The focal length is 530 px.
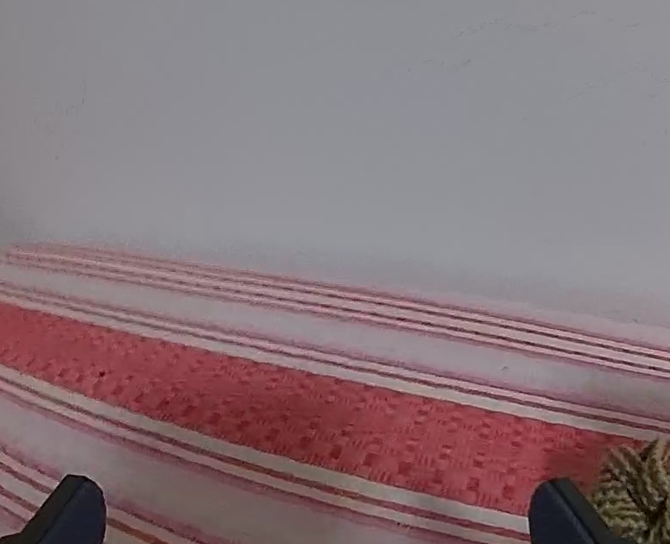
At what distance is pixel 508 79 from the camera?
27.1 centimetres

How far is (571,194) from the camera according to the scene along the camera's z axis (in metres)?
0.29

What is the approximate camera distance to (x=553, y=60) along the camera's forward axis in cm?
25.7

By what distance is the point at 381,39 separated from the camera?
28.1 cm

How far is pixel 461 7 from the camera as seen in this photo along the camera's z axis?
25.8 centimetres

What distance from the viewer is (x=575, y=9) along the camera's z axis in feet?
0.78

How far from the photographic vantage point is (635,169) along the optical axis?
27.1 cm

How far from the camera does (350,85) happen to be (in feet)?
0.99
